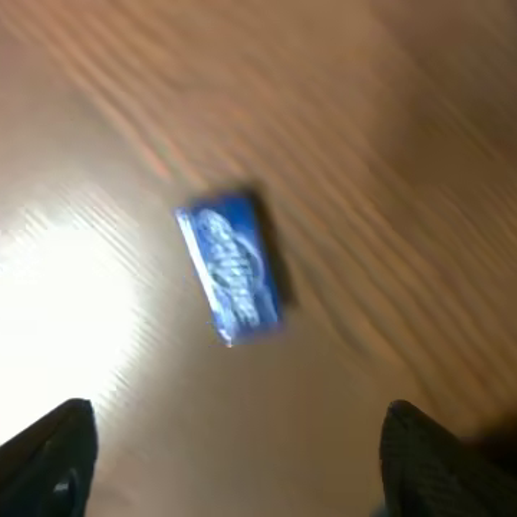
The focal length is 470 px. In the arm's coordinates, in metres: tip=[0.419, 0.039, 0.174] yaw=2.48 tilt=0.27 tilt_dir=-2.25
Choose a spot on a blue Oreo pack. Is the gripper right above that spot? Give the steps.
Blue Oreo pack: at (220, 229)
Where the gripper would land: (231, 263)
Error right in the image ≈ -0.006 m
Error up in the image ≈ 0.019 m
Image right, in the arm's axes = (cos(yaw), sin(yaw)) = (cos(2.48), sin(2.48)) = (-0.789, 0.614)
Image up, in the arm's axes = (-sin(yaw), cos(yaw)) = (-0.614, -0.789)
Move = error right × image right + error up × image up = -0.006 × (-0.789, 0.614) + 0.019 × (-0.614, -0.789) = (-0.007, -0.019) m
Target = tip + move = (0.419, 0.039) + (-0.007, -0.019) = (0.412, 0.020) m
Length of the move = √((-0.007)² + (-0.019)²) = 0.02025 m
Lined up (within 0.02 m)? 0.02025 ≥ 0.02, so no
